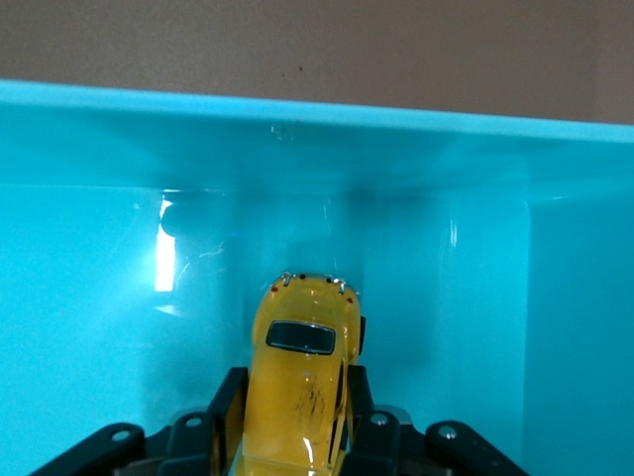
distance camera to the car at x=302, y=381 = 5.5 inches.
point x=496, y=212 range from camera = 7.9 inches.
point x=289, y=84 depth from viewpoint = 7.0 inches.
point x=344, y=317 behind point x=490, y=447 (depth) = 2.1 inches.
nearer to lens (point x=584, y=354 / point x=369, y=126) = Point x=369, y=126.
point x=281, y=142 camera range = 4.2 inches.
